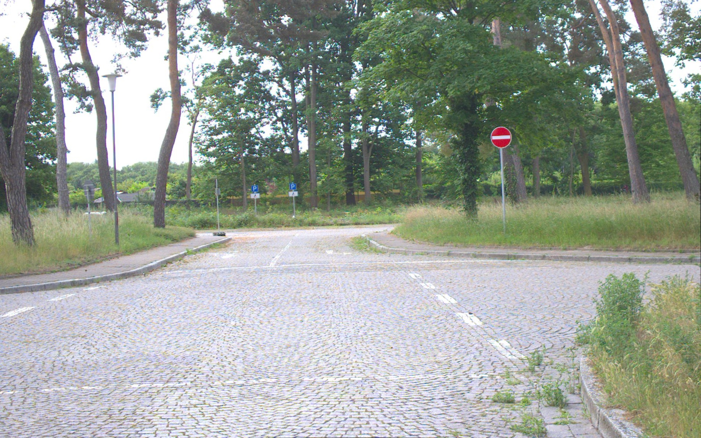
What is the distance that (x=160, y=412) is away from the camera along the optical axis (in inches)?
356

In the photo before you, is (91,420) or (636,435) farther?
(91,420)

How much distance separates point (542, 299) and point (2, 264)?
49.3 feet

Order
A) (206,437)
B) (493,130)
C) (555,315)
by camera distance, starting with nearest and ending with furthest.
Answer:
1. (206,437)
2. (555,315)
3. (493,130)

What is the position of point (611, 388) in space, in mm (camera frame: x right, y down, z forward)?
(1883, 1240, 8954)

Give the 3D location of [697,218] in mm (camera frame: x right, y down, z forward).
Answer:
(8410, 86, 30120)

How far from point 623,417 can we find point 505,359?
3.77m

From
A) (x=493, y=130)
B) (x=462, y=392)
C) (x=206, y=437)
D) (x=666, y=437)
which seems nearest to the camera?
(x=666, y=437)

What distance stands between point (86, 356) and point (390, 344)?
3.10 metres

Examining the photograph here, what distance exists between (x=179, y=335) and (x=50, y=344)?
4.69ft

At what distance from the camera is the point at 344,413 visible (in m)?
8.83

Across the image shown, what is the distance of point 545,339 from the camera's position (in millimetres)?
13080

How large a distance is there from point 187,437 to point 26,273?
20.4 metres

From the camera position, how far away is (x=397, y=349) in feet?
40.6

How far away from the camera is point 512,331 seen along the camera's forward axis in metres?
14.0

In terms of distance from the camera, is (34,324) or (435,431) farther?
(34,324)

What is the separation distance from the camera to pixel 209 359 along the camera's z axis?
12.0 metres

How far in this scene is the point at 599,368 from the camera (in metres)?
9.86

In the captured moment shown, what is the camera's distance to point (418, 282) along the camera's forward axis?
22455 mm

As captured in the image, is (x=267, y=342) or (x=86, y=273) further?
(x=86, y=273)

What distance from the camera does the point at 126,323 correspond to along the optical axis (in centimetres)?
1602

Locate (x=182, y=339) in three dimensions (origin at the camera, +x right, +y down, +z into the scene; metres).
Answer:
(-1.84, 1.38, 13.90)

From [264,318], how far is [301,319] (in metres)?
0.55
